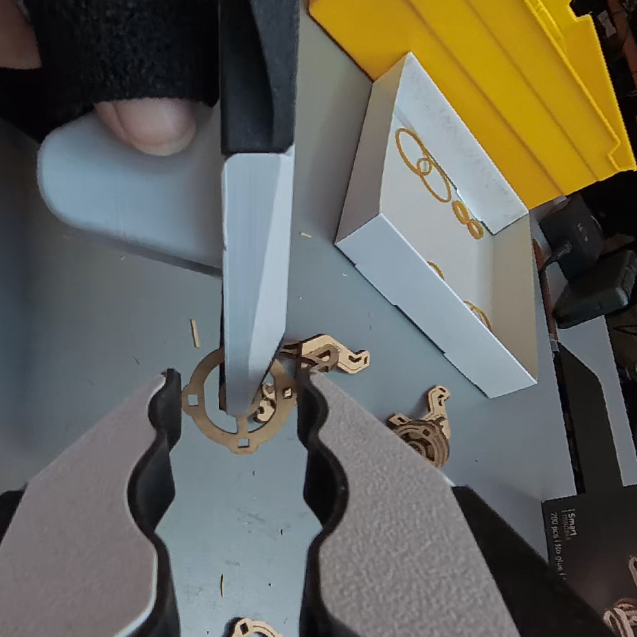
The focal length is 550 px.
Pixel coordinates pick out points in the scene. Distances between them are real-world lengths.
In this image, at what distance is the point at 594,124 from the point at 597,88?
4.95 inches

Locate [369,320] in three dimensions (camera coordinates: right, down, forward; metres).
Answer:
(0.027, 0.007, 0.329)

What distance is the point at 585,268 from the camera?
25.66 inches

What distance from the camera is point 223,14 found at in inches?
4.64

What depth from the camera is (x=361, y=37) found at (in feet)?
1.428

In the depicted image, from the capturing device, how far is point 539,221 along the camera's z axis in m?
0.659

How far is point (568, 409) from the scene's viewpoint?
51.8cm

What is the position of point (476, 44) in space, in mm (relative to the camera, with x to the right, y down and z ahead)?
(102, -176, 438)

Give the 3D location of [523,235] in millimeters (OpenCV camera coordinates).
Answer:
(161, -57, 497)

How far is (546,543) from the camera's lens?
0.383 metres

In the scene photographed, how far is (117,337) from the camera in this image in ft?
0.646

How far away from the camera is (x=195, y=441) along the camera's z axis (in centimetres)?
20.3

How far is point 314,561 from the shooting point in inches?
2.96
